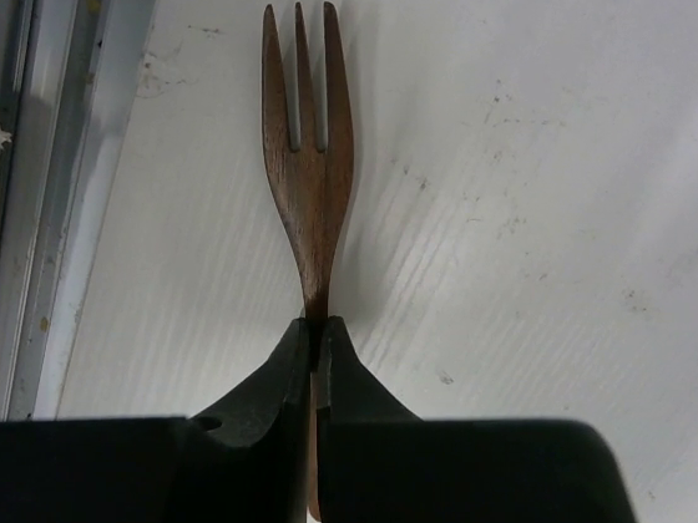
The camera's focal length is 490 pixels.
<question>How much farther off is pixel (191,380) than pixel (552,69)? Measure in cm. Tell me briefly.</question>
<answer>Pixel (191,380) is 3 centimeters farther back.</answer>
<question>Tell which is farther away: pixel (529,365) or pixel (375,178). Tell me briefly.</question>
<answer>Pixel (529,365) is further.</answer>
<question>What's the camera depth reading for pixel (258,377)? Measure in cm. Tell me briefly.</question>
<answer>Somewhere near 10 centimeters.</answer>
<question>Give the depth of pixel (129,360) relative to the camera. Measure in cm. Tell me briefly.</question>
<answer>That's 16 centimeters.</answer>
